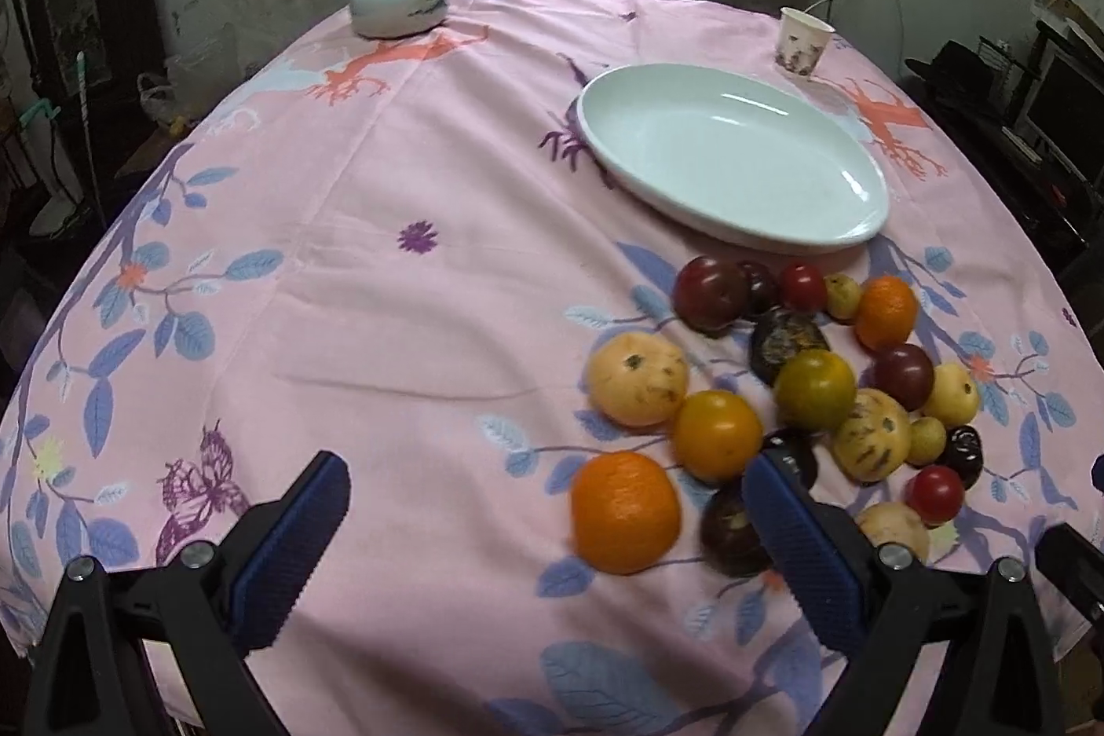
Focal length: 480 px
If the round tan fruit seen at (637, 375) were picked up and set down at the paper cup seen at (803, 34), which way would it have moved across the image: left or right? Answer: Right.
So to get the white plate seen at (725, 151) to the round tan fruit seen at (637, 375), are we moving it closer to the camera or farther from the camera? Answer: Closer.
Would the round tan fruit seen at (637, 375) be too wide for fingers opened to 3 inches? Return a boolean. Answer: False
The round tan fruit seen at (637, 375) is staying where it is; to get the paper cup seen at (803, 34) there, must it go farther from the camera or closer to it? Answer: Closer.
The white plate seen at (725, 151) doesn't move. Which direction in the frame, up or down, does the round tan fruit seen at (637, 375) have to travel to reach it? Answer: Up.
